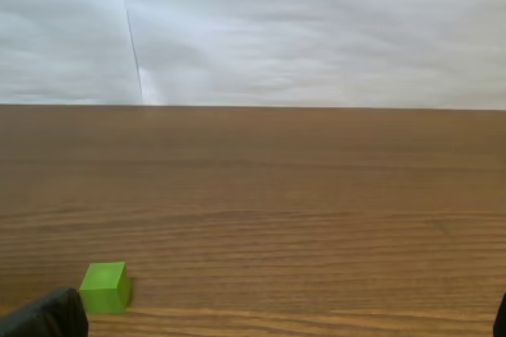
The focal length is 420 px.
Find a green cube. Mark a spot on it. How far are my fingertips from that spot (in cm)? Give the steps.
Where the fingertips would meet: pixel (292, 308), depth ≈ 9.8 cm
Green cube: pixel (105, 287), depth ≈ 29.4 cm
Forward = object depth - fingertip depth = 29.4 - 9.8 = 19.6 cm
Right of the fingertips ≈ -13.1 cm
Down from the fingertips ≈ 4.4 cm
Distance = sqrt(forward^2 + right^2 + down^2) = sqrt(19.6^2 + (-13.1)^2 + 4.4^2) = 24.0 cm
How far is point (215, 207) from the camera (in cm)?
41.9
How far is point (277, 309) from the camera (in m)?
0.311
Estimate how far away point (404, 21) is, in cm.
56.1
